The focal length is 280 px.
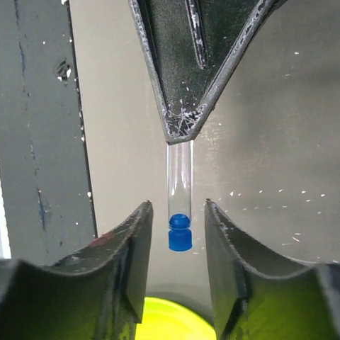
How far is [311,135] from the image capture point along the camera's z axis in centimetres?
18.9

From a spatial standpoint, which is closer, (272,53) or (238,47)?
(238,47)

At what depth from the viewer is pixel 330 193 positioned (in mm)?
186

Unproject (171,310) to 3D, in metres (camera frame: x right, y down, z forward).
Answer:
(0.001, 0.114, 0.224)

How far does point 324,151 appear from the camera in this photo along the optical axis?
0.610 ft

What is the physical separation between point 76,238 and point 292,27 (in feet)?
0.852

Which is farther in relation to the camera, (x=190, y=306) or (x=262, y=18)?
(x=190, y=306)

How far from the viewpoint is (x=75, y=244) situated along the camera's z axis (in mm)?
278

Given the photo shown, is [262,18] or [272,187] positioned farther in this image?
[272,187]

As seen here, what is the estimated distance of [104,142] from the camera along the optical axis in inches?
10.26

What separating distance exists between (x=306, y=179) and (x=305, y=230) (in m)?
0.037

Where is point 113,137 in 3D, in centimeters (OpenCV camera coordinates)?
(-5.2, -2.9, 25.6)

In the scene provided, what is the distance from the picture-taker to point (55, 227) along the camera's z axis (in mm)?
286

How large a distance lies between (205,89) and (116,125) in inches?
5.93

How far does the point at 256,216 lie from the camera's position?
0.680ft

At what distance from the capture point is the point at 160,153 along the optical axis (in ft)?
0.779

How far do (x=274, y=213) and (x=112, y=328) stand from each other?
6.43 inches
